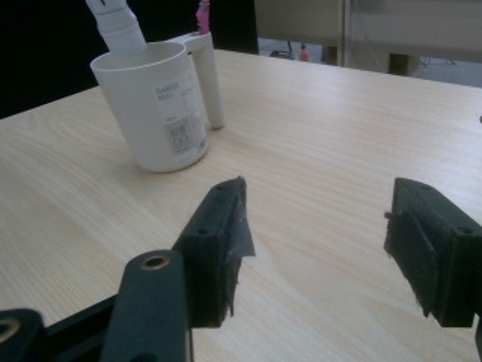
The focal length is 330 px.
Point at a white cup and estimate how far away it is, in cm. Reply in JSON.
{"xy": [146, 80], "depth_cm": 24.5}
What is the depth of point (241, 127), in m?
0.361
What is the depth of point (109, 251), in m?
0.225
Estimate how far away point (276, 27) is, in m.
1.854
